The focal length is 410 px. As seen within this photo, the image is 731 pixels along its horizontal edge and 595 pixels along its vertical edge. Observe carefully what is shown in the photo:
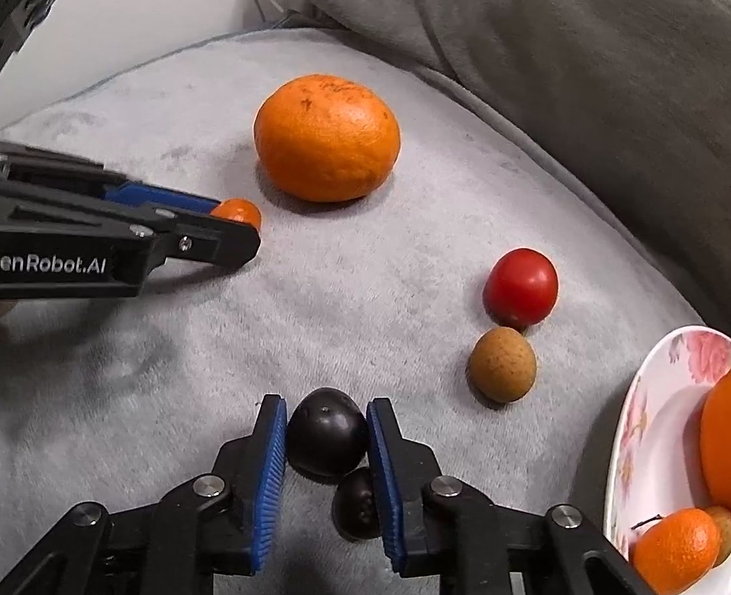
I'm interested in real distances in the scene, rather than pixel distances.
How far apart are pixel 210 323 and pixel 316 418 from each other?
0.213 feet

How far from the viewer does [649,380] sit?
0.13 metres

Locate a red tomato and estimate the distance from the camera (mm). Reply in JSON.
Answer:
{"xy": [521, 285], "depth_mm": 158}

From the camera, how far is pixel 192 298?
155 mm

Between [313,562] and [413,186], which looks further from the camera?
[413,186]

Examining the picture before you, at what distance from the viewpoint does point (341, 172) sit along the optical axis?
173mm

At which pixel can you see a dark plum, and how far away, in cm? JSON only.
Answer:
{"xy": [325, 440], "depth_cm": 11.0}

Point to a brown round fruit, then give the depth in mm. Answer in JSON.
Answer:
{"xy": [503, 365], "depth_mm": 138}

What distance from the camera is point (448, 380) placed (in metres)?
0.15

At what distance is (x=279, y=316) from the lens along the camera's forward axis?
15.7cm

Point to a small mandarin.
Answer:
(674, 556)

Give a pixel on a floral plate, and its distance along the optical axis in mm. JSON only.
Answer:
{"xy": [660, 417], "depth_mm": 137}

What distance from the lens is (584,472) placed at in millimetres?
135

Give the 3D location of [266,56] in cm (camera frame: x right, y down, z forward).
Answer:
(-7.9, -20.6, 29.4)

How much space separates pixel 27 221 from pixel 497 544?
0.12m

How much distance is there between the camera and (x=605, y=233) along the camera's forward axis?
22.1cm

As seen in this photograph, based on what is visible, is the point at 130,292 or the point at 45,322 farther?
the point at 45,322

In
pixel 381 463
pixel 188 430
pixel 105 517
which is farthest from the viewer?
pixel 188 430

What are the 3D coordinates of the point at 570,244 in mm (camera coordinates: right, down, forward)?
(117, -30, 208)

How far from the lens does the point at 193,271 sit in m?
0.16

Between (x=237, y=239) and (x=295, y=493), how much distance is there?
0.10m

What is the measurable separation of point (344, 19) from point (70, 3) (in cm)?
24.3
